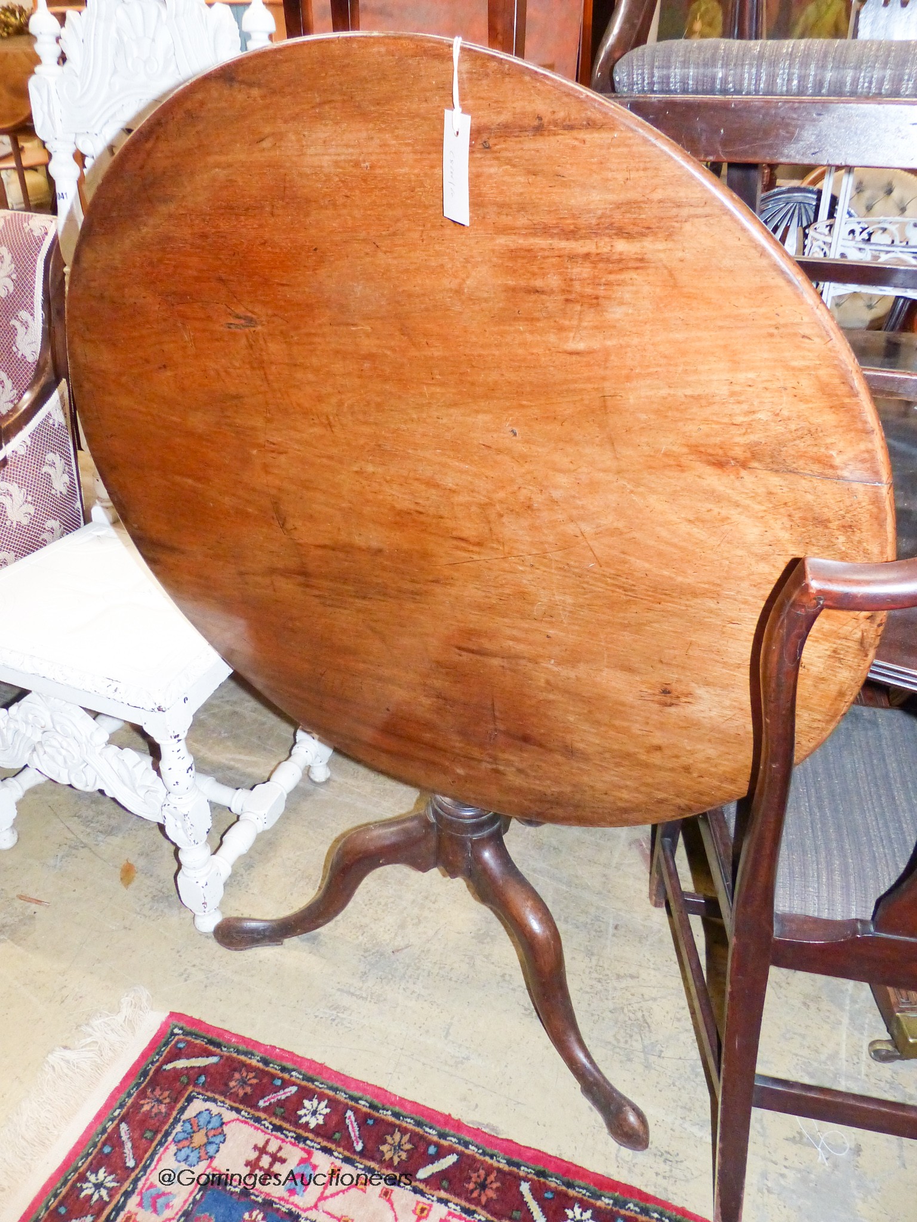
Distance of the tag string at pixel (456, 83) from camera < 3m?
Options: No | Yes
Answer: Yes
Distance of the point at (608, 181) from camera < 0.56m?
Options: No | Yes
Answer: No
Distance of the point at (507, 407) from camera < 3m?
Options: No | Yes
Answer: Yes
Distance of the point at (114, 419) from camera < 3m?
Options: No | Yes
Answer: Yes
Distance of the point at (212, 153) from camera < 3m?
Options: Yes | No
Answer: Yes
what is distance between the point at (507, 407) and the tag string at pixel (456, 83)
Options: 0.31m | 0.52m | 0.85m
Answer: 0.31m
